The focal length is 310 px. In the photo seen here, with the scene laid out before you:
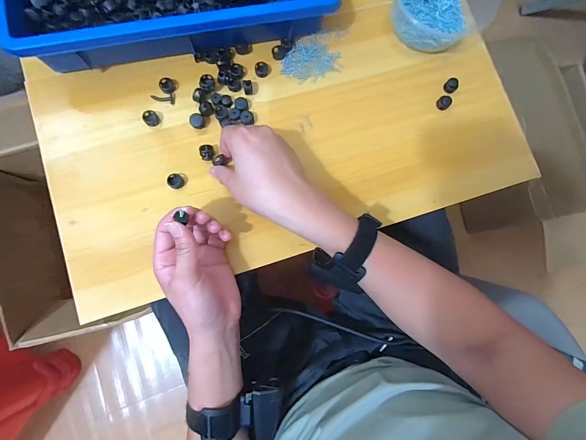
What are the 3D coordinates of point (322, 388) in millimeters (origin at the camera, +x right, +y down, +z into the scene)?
(36, 207, 375)

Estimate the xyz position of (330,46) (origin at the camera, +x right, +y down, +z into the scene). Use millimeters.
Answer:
(51, -234, 416)

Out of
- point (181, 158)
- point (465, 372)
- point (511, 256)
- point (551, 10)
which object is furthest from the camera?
point (551, 10)

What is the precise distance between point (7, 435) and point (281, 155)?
83.5cm

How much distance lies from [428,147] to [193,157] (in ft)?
1.007

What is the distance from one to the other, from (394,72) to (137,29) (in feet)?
1.056

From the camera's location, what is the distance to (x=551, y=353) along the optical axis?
25.9 centimetres

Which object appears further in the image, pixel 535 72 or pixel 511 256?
pixel 511 256

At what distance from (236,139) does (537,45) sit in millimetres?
737

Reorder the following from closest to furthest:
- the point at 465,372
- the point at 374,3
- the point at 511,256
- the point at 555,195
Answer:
1. the point at 465,372
2. the point at 374,3
3. the point at 555,195
4. the point at 511,256

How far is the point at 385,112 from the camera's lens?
0.412m

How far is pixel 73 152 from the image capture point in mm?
364

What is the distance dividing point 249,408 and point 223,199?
0.767 ft

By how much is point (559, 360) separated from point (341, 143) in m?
0.306

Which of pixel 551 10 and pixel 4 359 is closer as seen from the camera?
pixel 4 359

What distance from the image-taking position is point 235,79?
15.45 inches

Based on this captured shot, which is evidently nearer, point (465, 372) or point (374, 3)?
point (465, 372)

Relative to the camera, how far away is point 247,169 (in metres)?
0.296

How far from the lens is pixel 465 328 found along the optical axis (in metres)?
0.280

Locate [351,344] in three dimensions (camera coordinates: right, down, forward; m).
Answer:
(0.077, 0.163, 0.401)

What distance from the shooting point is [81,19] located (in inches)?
13.63

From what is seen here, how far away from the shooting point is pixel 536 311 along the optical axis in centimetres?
62.8

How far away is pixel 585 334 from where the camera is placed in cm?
107.3
